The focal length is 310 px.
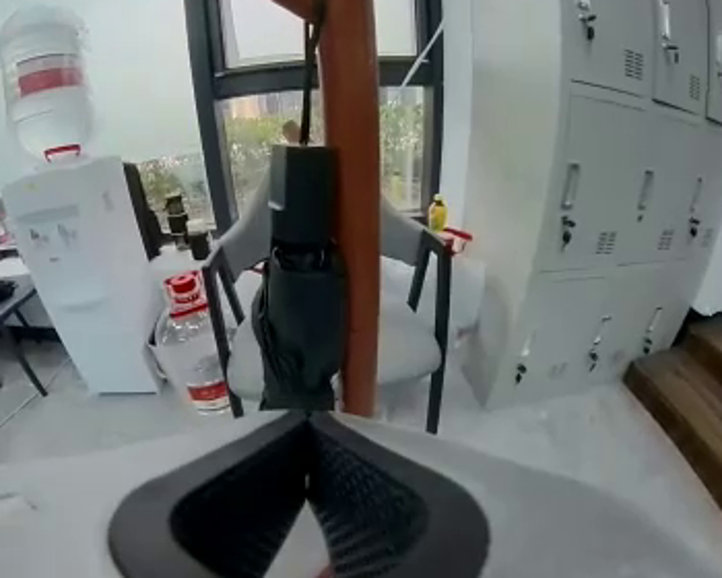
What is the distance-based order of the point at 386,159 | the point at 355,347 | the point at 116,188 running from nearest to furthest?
the point at 355,347 < the point at 116,188 < the point at 386,159

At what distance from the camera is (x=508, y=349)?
876 mm

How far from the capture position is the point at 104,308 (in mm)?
765

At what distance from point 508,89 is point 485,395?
89.8cm

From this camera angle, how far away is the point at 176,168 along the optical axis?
44.64 inches

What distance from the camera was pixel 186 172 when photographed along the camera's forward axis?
3.768 ft

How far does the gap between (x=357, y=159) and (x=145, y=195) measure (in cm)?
135.8

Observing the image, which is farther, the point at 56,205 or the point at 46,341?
the point at 46,341

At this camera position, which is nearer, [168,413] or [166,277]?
[168,413]

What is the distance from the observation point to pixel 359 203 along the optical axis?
0.170 m

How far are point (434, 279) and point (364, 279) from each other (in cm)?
67.1

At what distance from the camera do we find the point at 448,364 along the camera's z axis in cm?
113.4

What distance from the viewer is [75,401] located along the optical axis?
34.99 inches

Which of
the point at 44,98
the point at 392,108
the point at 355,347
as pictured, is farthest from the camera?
the point at 392,108

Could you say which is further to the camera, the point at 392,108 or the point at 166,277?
the point at 392,108

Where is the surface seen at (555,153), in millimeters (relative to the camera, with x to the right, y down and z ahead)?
(432, -282, 604)

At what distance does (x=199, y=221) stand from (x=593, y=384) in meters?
1.624

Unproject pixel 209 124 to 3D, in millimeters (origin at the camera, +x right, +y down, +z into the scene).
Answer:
(-577, -638, 1023)

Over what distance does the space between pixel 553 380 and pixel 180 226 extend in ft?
5.012

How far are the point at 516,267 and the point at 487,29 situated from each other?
67.5cm

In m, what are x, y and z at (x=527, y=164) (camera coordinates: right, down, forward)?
(0.412, -0.294, 0.699)

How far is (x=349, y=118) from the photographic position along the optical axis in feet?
0.488

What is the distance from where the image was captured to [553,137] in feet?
1.931
